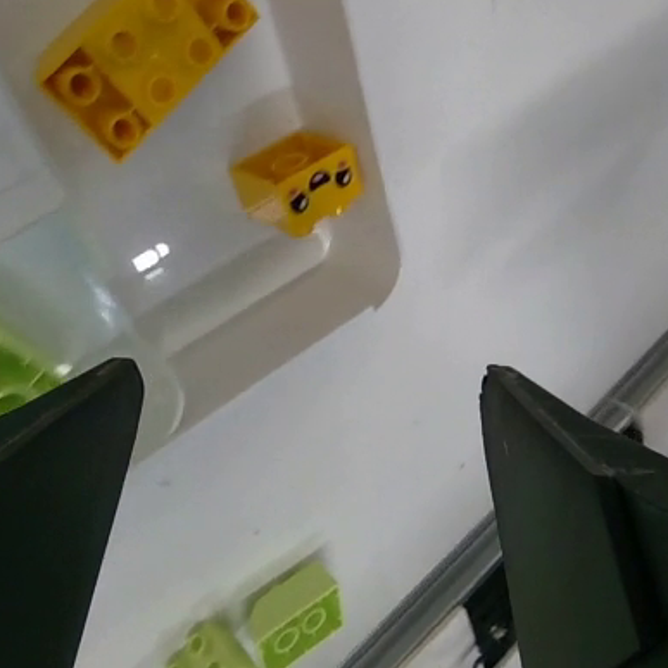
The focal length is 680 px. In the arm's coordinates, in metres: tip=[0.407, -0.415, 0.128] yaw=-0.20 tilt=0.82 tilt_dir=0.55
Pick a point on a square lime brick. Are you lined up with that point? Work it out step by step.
Square lime brick: pixel (297, 613)
Where the gripper would land if it went straight down: (123, 266)
Error right in the image ≈ 0.060 m
Error up in the image ≈ -0.178 m
Image right, in the arm's axes = (cos(yaw), sin(yaw)) = (cos(-0.20), sin(-0.20)) = (0.980, -0.199)
Image up, in the arm's axes = (-sin(yaw), cos(yaw)) = (0.199, 0.980)
Move = error right * image right + error up * image up = 0.060 * (0.980, -0.199) + (-0.178) * (0.199, 0.980) = (0.023, -0.186) m
Target = tip + move = (0.407, -0.415) + (0.023, -0.186) = (0.430, -0.601) m
Length of the move = sqrt(0.023^2 + (-0.186)^2) = 0.187 m
Lined up (within 0.02 m)? 0.187 >= 0.02, so no
